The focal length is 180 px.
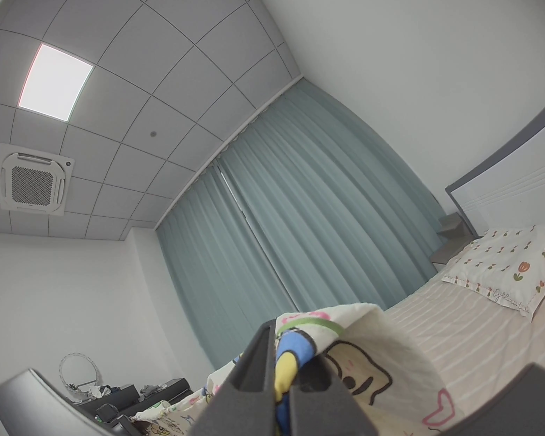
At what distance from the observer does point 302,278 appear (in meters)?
1.682

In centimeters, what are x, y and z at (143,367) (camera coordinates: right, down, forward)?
(-173.5, 194.7, 161.4)

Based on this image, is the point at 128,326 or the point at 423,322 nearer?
the point at 423,322

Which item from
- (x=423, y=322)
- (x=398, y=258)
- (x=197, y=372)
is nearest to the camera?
(x=423, y=322)

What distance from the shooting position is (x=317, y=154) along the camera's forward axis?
1.781 meters

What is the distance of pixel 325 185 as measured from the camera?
1703 millimetres

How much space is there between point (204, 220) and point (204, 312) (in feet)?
4.116

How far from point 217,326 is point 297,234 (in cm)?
160.4

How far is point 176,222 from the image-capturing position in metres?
2.661

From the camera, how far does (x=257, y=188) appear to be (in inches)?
80.47

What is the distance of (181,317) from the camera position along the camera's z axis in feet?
7.421

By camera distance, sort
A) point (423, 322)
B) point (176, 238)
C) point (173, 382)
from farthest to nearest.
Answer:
point (176, 238) > point (173, 382) > point (423, 322)

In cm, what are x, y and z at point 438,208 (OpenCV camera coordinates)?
(145.2, -10.5, 122.7)

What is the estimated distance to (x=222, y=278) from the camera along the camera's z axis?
211.2cm

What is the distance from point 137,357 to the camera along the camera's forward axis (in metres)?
1.656

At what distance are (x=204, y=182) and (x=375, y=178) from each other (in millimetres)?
2144

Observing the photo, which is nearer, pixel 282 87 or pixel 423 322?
pixel 423 322

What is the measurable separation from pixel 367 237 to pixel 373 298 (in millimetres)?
550

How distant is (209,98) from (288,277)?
2067mm

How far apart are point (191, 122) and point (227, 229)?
1.326m

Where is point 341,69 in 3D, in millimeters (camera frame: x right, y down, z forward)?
(556, -1228, 1183)

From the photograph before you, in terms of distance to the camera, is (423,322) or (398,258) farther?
(398,258)

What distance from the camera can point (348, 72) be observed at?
1134 millimetres
